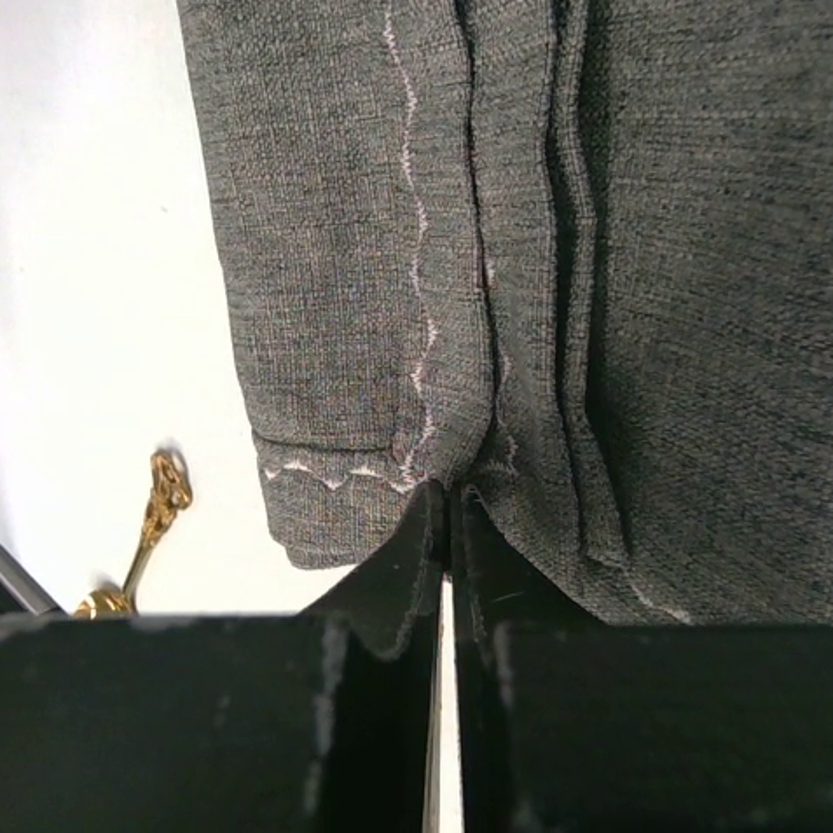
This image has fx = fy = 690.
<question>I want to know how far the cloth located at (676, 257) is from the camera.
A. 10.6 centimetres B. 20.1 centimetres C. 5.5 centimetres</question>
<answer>A</answer>
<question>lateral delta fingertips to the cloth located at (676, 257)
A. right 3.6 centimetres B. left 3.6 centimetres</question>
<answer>A</answer>
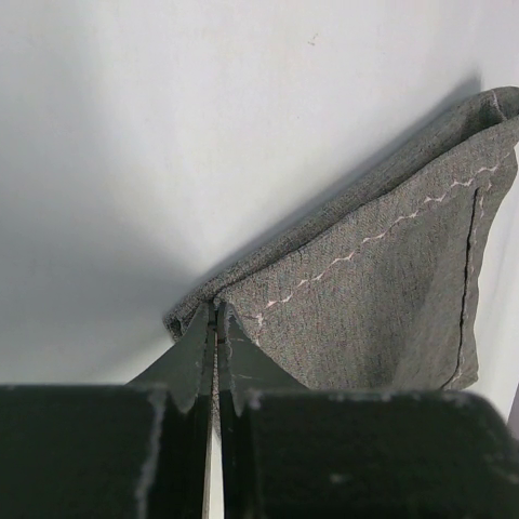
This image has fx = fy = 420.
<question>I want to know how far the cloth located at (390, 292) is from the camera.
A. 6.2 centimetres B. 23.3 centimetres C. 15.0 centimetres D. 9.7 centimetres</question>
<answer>B</answer>
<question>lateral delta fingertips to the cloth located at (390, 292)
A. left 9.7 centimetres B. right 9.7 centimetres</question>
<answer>B</answer>
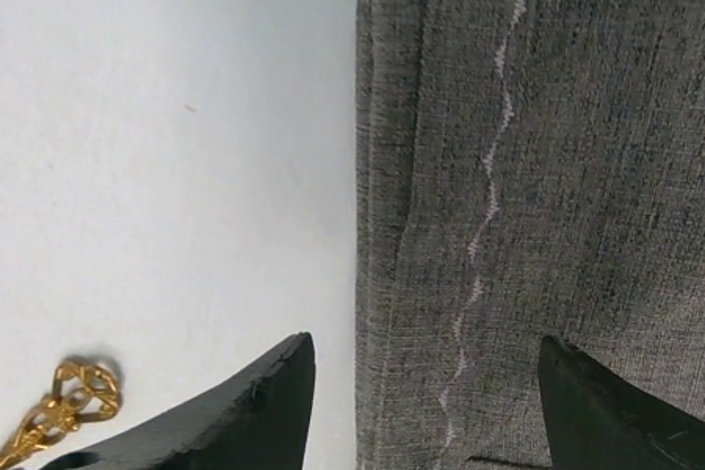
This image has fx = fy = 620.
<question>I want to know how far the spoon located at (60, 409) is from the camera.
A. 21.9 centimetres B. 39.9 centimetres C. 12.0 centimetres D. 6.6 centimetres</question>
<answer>A</answer>
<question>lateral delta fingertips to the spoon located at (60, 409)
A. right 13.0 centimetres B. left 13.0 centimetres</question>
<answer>B</answer>
